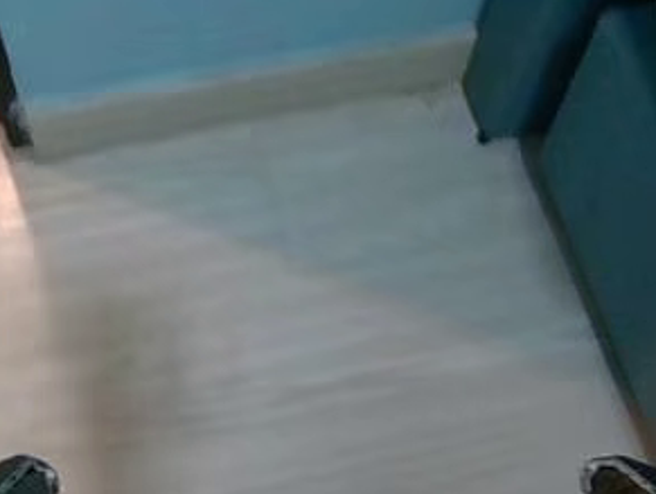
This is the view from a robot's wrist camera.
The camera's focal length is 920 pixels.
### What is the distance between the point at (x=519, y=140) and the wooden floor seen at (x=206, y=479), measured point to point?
About 17.9 inches.

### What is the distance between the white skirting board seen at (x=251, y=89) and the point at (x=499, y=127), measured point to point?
About 9.6 inches.

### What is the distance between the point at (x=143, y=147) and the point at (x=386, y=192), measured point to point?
About 9.4 inches.

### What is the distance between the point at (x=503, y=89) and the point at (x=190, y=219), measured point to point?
About 12.4 inches.

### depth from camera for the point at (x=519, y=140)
About 36.8 inches.

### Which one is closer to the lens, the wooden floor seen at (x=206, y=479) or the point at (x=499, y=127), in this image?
The wooden floor seen at (x=206, y=479).

